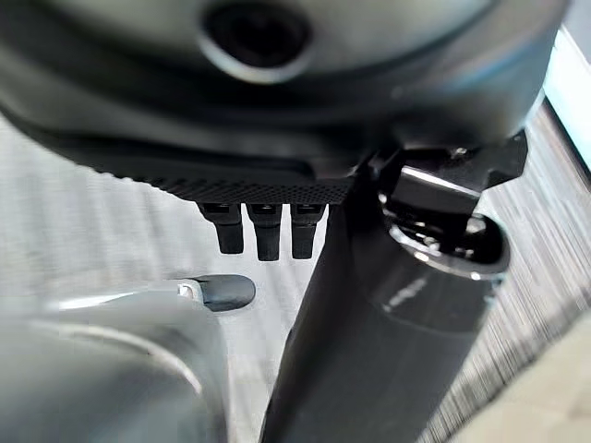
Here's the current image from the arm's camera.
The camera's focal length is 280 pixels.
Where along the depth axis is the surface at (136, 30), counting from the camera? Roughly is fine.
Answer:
4 centimetres
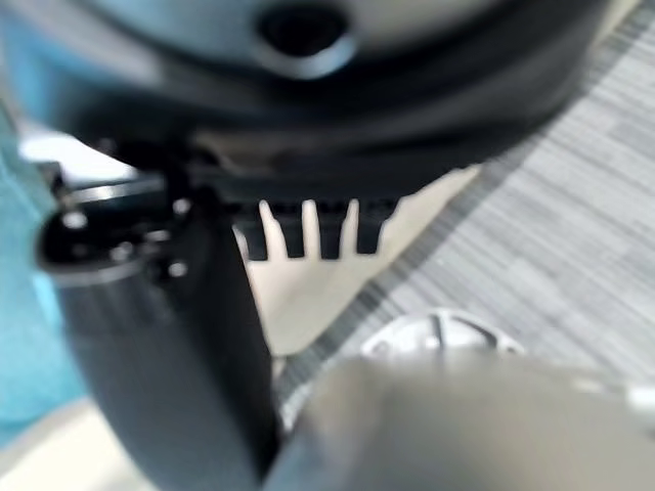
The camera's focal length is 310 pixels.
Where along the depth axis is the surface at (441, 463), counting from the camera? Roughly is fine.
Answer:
8 centimetres
